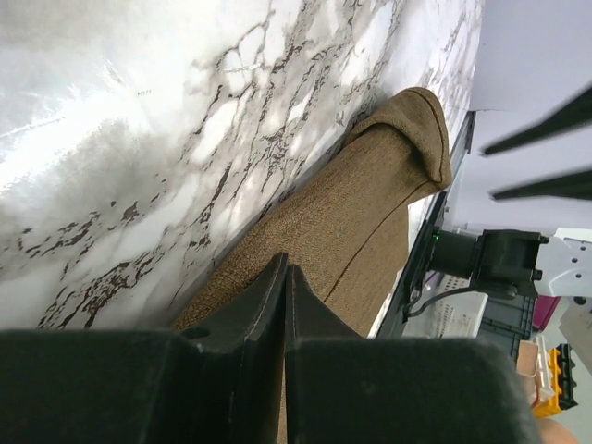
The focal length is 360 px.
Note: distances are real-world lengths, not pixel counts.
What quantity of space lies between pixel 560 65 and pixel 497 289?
0.372 m

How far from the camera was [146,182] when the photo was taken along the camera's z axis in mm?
89

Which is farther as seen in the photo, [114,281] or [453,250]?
[453,250]

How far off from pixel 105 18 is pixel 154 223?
1.83 inches

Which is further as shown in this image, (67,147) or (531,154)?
(531,154)

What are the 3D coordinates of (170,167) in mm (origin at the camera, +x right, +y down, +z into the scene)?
(-33, -15, 94)

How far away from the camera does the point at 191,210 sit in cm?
10.5

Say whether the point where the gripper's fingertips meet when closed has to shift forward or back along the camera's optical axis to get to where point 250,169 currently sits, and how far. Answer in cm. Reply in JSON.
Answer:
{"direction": "back", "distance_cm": 2.5}

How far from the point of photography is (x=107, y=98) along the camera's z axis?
75 mm

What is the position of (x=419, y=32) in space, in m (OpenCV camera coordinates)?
(0.089, -0.143, 0.264)

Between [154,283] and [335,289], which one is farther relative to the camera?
[335,289]

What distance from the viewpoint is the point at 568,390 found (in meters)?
2.178

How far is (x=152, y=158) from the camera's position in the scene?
88 mm

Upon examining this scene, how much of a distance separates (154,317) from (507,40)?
0.666m

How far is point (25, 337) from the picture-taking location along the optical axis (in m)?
0.034

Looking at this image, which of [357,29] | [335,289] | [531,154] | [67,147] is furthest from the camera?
[531,154]

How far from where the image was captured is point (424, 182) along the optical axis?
0.826ft

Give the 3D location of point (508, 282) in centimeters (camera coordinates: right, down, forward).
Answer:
(26.6, 7.1, 45.5)

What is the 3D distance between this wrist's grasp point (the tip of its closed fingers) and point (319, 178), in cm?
4.5

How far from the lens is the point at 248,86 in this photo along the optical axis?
113mm

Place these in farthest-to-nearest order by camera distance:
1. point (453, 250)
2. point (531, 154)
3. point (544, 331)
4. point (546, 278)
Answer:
point (544, 331) > point (531, 154) > point (453, 250) > point (546, 278)

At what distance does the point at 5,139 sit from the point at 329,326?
0.072 meters

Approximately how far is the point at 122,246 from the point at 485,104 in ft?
2.330

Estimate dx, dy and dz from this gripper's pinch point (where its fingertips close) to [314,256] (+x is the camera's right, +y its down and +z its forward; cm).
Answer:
(1.4, -0.5, 2.1)

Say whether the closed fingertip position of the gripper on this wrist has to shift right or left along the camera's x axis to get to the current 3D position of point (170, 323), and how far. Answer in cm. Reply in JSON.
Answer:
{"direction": "left", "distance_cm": 3.2}

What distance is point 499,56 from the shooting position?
0.579 metres

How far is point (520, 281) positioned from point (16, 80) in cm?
50.6
